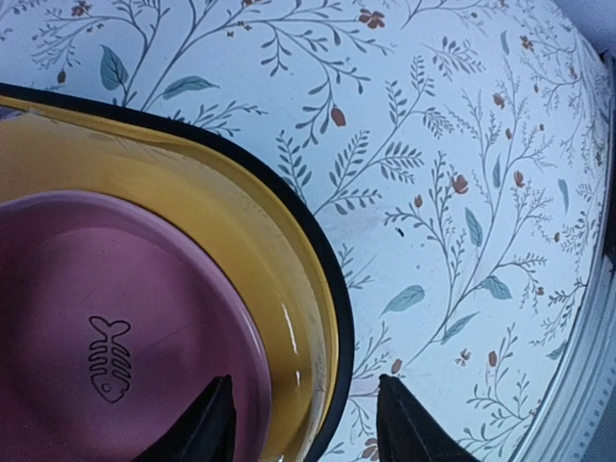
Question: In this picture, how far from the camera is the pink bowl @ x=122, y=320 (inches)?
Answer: 4.2 inches

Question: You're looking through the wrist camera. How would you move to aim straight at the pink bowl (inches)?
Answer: 2.7 inches to the left and 0.4 inches up

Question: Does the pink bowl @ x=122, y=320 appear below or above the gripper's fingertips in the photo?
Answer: above

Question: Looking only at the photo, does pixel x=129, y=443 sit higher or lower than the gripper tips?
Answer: lower

